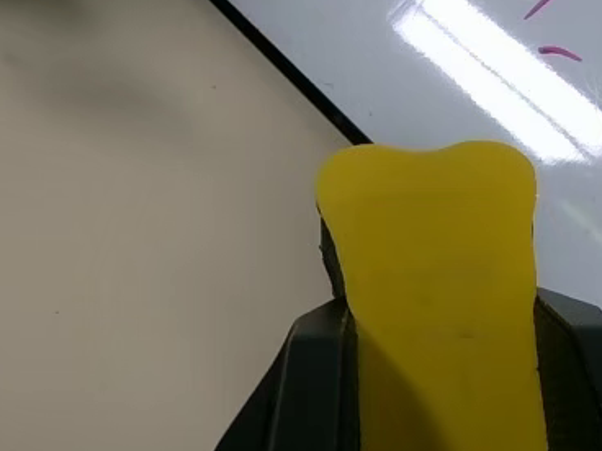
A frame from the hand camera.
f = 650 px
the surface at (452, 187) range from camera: 0.098 metres
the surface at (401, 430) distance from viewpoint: 0.087 metres
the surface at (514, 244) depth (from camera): 0.094 metres
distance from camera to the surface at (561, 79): 0.174 metres
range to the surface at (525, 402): 0.086 metres
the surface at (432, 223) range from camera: 0.096 metres
